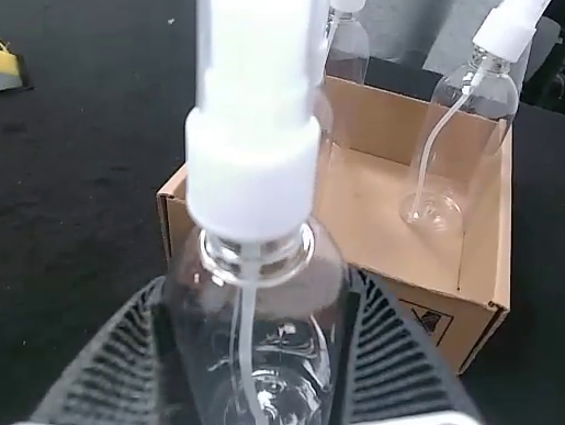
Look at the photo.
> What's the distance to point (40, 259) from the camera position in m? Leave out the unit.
0.253
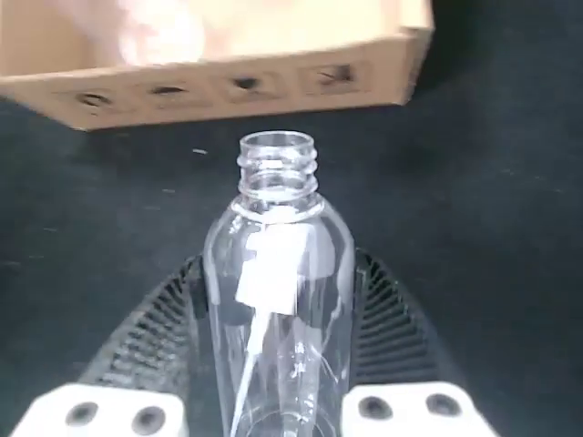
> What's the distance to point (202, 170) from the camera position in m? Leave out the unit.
0.187
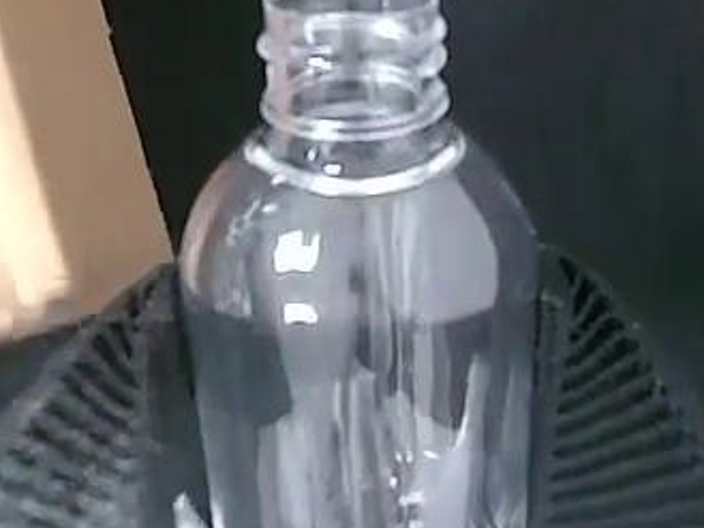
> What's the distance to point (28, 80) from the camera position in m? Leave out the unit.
0.137
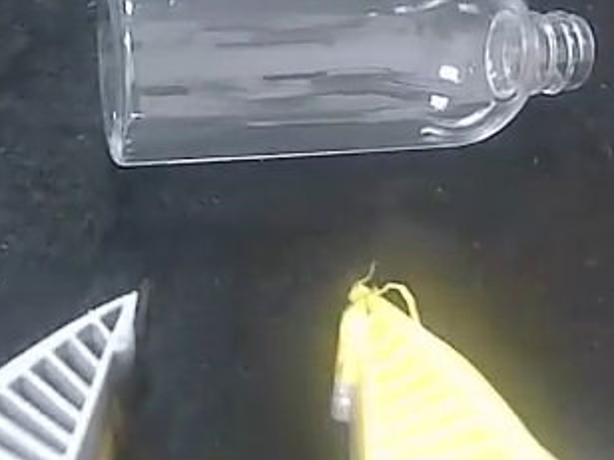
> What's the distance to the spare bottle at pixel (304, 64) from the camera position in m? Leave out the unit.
0.194
